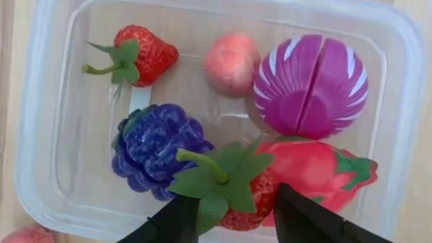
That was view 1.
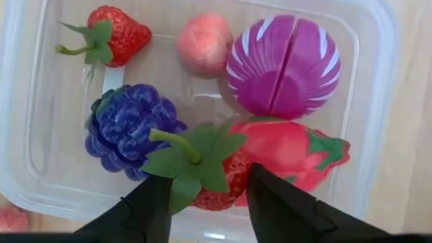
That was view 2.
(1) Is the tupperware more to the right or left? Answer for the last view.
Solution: Left
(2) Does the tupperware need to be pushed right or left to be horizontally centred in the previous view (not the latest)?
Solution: Right
